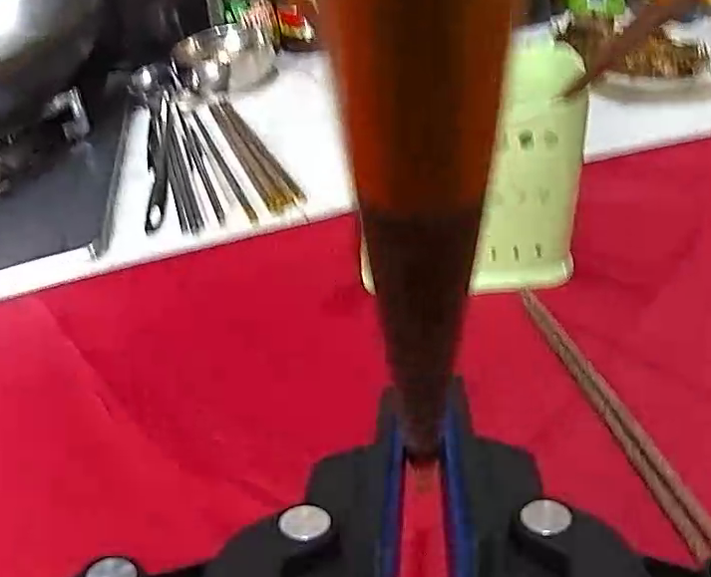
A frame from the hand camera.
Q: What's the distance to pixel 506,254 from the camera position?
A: 38.1 centimeters
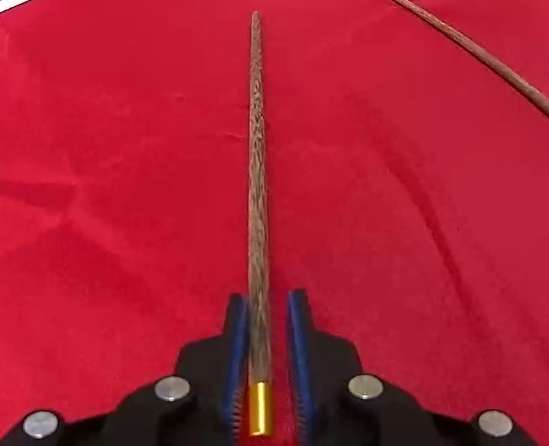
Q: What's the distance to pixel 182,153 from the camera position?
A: 18.3 centimeters
